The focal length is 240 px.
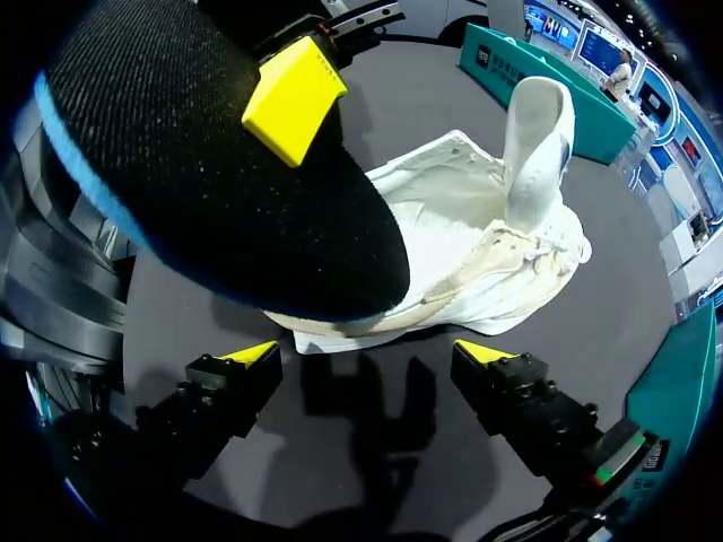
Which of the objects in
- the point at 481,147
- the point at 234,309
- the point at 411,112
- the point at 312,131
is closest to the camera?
the point at 312,131

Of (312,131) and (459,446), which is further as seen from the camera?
(459,446)

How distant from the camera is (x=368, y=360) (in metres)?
0.171

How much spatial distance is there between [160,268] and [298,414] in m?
0.221

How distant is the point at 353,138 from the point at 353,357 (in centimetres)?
25.3

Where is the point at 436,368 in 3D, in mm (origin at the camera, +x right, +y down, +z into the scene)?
(55, 84, 167)

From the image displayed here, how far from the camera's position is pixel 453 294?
101 millimetres

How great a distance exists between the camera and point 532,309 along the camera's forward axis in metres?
0.150

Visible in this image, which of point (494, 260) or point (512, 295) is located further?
point (512, 295)

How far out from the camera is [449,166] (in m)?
0.121

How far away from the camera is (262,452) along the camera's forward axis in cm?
13.3

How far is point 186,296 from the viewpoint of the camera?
189mm

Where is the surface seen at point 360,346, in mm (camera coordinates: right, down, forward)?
(-4, 64, 171)

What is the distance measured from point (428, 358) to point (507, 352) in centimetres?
7.3

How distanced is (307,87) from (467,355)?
0.119m

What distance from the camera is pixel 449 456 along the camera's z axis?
13.3 cm

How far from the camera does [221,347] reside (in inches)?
6.73

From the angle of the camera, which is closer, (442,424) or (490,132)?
(442,424)

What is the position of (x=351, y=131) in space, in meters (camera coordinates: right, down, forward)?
(-0.019, -0.170, 0.285)

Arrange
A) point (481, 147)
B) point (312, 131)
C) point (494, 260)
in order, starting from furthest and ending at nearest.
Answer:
point (481, 147), point (494, 260), point (312, 131)

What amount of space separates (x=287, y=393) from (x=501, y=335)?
0.182 metres

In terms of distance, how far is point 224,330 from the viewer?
0.177 m

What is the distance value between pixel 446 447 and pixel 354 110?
16.58 inches
